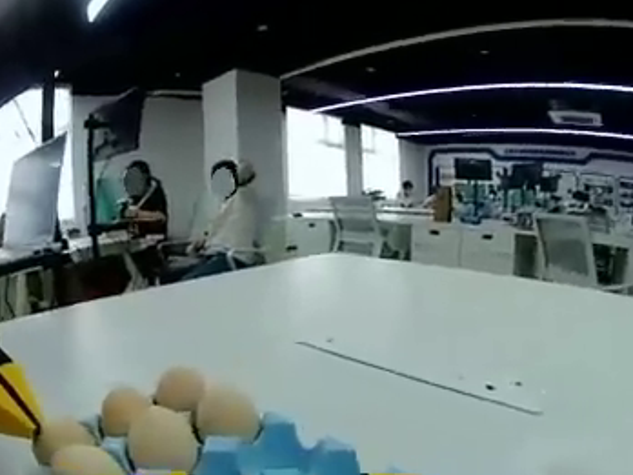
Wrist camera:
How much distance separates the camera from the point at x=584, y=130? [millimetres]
4679 mm
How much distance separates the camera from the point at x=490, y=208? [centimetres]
517.2 cm
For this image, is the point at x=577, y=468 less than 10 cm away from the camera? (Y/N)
N
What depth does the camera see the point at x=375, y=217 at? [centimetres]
293.0 cm
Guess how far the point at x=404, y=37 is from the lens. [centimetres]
362.2 cm
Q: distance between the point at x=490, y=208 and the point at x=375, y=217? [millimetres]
3063 mm
